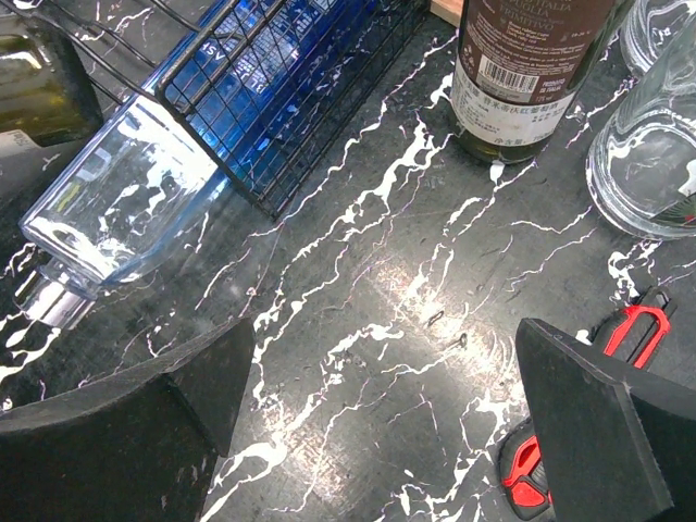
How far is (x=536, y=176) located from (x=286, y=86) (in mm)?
174

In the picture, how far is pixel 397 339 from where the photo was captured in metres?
0.299

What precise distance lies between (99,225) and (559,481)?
244 mm

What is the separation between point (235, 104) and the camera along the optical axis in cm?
26.7

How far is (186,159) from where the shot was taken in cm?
26.6

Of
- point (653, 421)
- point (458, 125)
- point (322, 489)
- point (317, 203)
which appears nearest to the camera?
point (653, 421)

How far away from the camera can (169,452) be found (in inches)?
3.78

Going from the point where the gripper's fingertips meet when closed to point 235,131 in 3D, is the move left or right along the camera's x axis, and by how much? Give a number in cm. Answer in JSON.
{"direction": "left", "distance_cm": 7.4}

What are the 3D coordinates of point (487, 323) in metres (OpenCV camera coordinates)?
(0.090, 0.040, 0.294)

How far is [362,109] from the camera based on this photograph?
34.0 centimetres

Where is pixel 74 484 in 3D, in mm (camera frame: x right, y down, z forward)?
(-38, 31, 69)

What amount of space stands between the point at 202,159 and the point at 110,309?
0.435ft

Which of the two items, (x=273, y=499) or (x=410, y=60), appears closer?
(x=273, y=499)

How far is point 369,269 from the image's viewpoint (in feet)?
1.025

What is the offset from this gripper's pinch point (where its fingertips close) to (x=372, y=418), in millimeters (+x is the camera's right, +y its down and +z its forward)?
(4, 77, 142)

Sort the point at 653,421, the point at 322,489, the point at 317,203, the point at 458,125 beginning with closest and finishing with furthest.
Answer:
1. the point at 653,421
2. the point at 322,489
3. the point at 458,125
4. the point at 317,203

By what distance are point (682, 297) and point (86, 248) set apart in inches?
13.81

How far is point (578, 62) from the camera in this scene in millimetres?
207

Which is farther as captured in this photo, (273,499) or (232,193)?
(232,193)

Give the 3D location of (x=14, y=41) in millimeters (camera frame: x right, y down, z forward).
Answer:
(-181, -120, 274)

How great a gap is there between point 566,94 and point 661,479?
0.215 metres

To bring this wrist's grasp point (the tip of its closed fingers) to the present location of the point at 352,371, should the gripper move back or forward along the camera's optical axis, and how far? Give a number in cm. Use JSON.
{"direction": "forward", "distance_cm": 15.0}

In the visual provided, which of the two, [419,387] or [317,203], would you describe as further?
[317,203]

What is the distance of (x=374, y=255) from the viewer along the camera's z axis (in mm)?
314

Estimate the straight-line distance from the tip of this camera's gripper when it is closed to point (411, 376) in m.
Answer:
0.156

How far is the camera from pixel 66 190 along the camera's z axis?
0.838 feet

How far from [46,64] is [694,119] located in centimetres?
33.8
